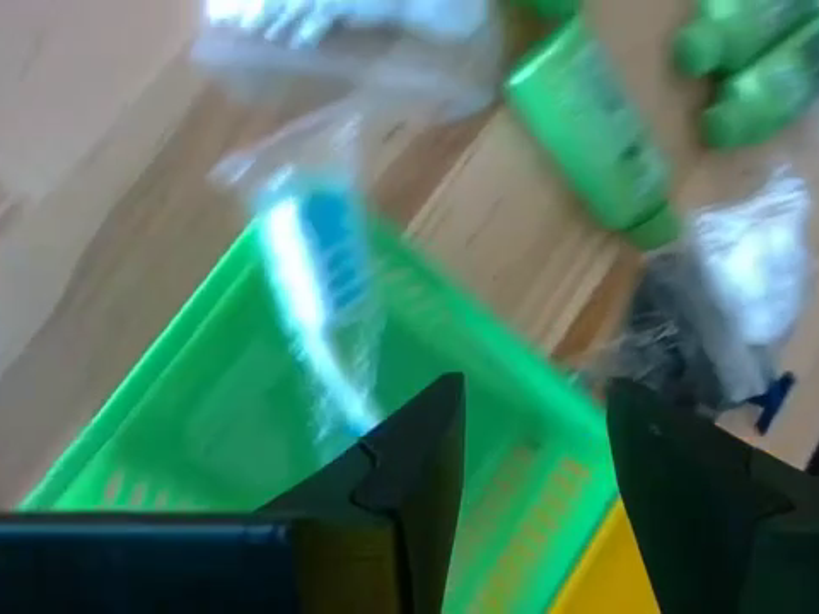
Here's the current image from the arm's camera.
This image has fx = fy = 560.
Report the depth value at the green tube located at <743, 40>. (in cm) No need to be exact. 24 cm
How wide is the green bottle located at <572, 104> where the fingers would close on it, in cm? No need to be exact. 4 cm
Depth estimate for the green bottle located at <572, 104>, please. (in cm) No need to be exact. 21 cm
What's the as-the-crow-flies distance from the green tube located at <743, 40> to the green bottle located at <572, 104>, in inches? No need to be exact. 4 in
